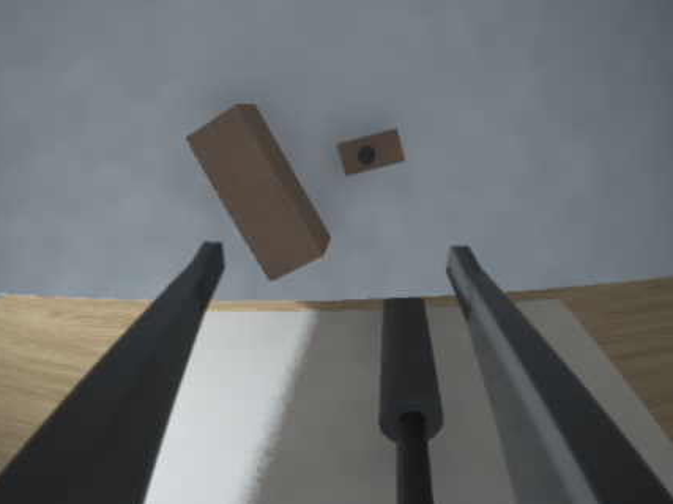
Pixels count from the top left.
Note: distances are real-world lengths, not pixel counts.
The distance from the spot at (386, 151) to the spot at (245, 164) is 15 centimetres.
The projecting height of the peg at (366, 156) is 3 centimetres.
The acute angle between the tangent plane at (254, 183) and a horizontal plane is 0°.
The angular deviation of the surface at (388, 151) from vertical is 90°.
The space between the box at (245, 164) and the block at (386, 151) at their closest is 5 centimetres.
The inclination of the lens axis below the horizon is 71°.
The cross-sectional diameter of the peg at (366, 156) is 2 centimetres.
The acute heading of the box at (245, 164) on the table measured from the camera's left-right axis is 61°.
